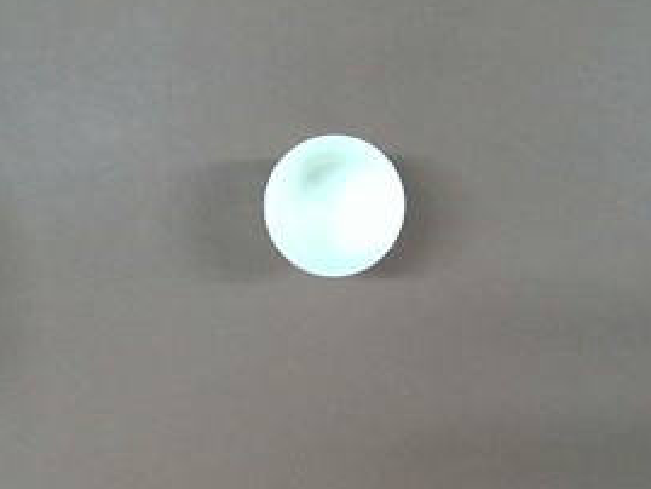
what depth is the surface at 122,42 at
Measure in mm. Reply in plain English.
Along the camera's viewing axis, the surface at 122,42 is 594 mm out.
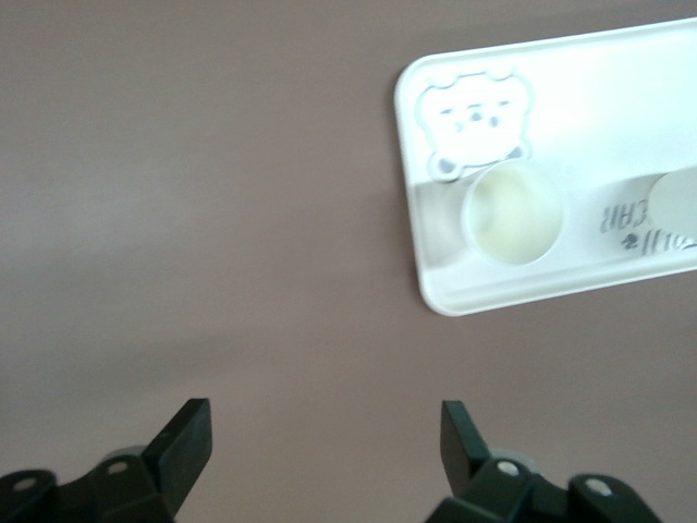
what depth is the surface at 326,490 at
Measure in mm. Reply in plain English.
Along the camera's viewing axis, the surface at 326,490 is 405 mm out.
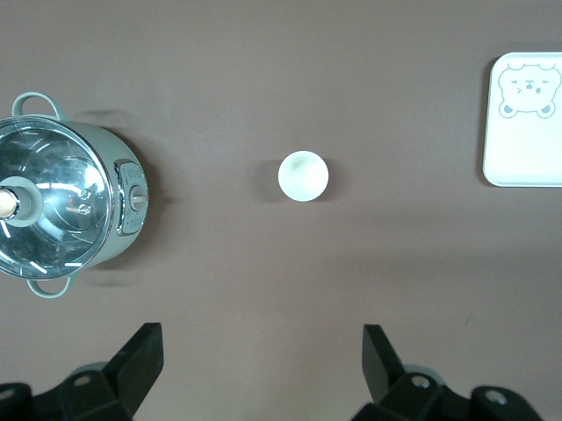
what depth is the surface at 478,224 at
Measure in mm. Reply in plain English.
Along the camera's viewing axis, the surface at 478,224 is 602 mm out.
